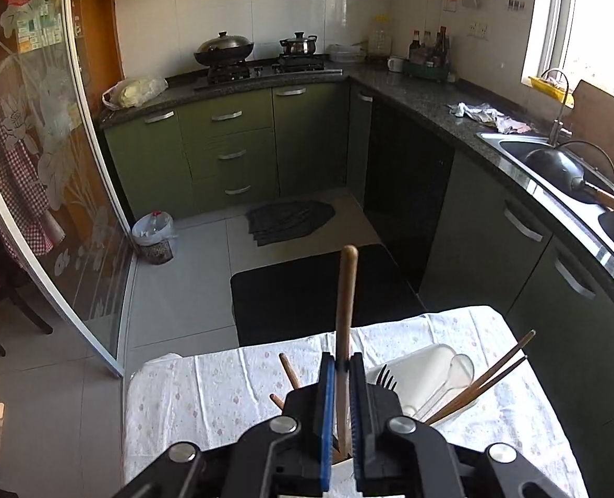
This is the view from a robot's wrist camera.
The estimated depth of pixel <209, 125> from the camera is 1504 mm.
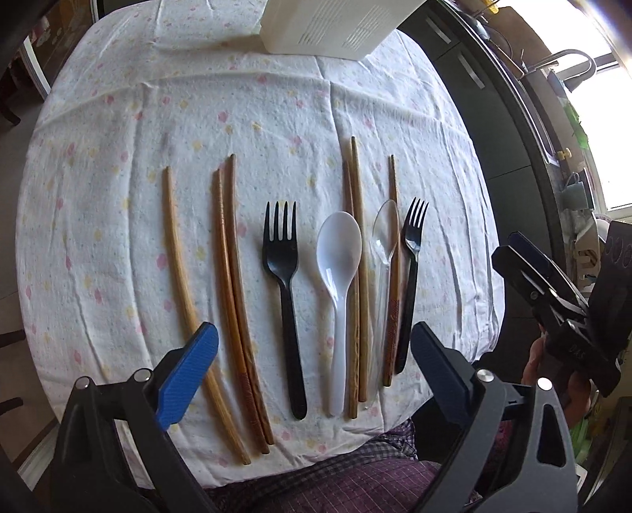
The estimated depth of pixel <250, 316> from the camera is 165 mm.
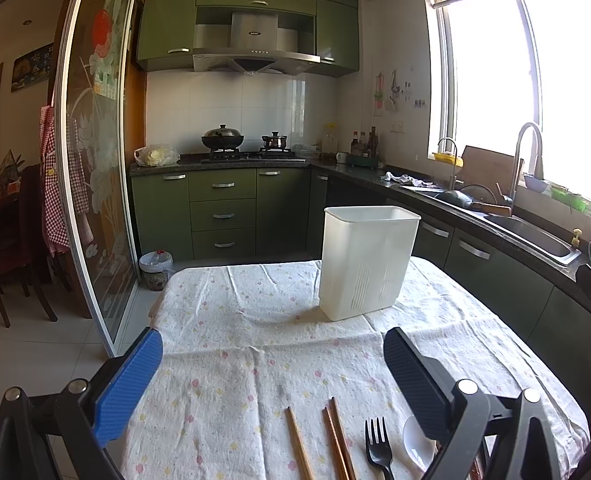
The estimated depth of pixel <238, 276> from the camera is 500 mm.
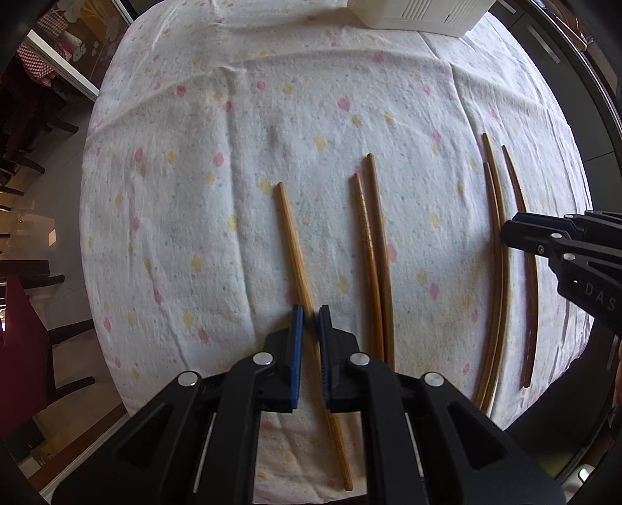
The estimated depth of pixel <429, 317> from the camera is 134 mm.
